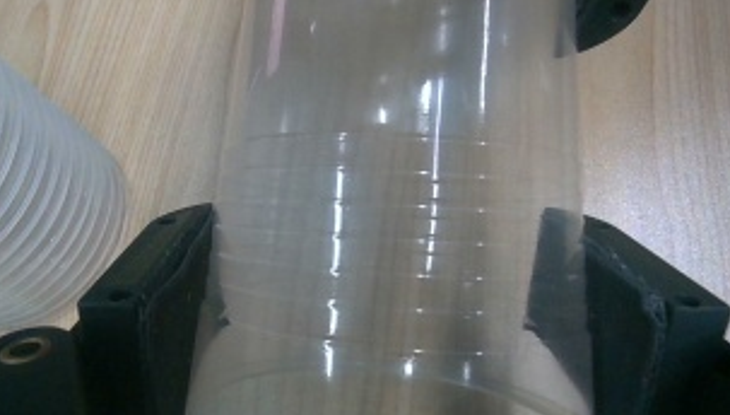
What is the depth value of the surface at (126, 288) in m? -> It's roughly 0.073 meters from the lens.
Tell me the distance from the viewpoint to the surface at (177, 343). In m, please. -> Close to 0.081 meters.
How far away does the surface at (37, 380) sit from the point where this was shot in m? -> It's roughly 0.059 meters from the lens.
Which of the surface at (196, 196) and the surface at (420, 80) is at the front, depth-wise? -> The nearer one is the surface at (420, 80).
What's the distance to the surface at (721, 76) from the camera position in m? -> I'd estimate 0.171 meters.
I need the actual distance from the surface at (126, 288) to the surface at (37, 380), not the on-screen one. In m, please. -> Approximately 0.017 meters.
